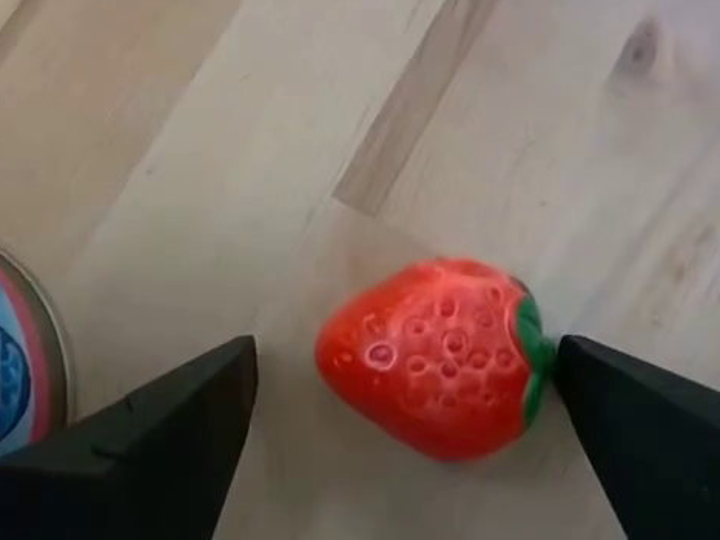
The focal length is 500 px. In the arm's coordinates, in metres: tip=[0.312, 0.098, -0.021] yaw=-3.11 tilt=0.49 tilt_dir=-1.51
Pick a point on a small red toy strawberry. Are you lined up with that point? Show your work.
Small red toy strawberry: at (432, 355)
Where the gripper would land: (412, 354)
Error right in the picture ≈ 0.002 m
Error up in the picture ≈ 0.000 m
Picture right, in the arm's axes = (cos(yaw), sin(yaw)) = (cos(-3.11), sin(-3.11)) = (-1.000, -0.032)
Picture up, in the arm's axes = (-sin(yaw), cos(yaw)) = (0.032, -1.000)
Move = error right · picture right + error up · picture up = 0.002 · (-1.000, -0.032) + 0.000 · (0.032, -1.000) = (-0.002, 0.000) m
Goal = tip + move = (0.312, 0.098) + (-0.002, 0.000) = (0.310, 0.098) m
Length of the move = √((-0.002)² + 0.000²) = 0.002 m
Lined up (within 0.02 m)? 0.002 < 0.02, so yes
